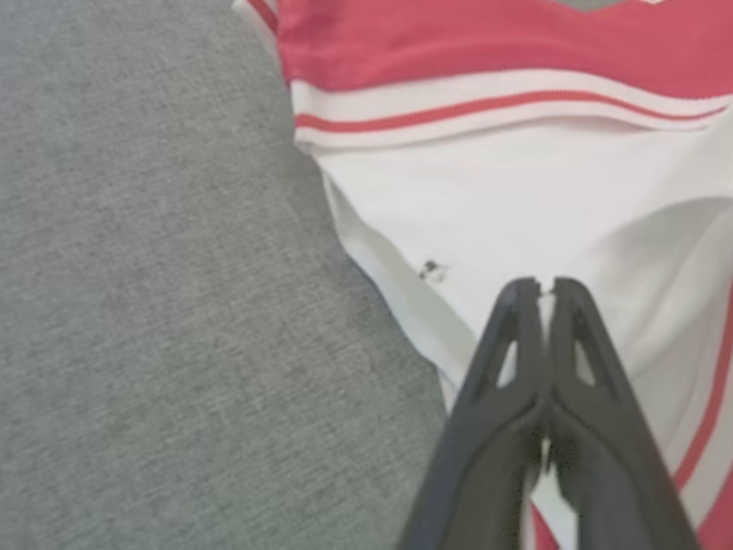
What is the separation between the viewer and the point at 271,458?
0.501 feet

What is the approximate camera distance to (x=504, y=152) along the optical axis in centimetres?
16.4

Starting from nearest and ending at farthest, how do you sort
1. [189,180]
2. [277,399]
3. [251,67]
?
[277,399] < [189,180] < [251,67]

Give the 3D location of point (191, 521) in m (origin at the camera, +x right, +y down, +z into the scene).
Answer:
(-0.034, 0.049, 0.147)

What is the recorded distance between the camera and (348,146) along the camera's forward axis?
16.9 centimetres

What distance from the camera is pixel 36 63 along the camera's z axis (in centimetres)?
21.9

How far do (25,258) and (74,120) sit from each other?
0.05 metres

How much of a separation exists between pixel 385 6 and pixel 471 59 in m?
0.03

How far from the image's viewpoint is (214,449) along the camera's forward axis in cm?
15.4

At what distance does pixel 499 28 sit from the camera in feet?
0.59

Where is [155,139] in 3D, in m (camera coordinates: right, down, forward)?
(-0.056, -0.038, 0.201)

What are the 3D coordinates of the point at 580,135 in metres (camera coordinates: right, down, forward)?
(0.055, -0.037, 0.166)

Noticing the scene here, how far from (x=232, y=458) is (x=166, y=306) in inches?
1.61

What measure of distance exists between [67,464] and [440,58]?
0.405ft

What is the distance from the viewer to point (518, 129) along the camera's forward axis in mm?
168

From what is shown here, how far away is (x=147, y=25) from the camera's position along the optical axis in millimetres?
229

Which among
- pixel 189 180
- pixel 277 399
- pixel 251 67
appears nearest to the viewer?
pixel 277 399

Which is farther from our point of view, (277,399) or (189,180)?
(189,180)

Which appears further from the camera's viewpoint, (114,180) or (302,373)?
(114,180)

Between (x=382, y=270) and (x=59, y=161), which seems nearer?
(x=382, y=270)

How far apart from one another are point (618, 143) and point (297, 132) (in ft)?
0.27

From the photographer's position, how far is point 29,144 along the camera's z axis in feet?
0.66

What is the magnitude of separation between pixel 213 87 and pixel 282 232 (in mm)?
58
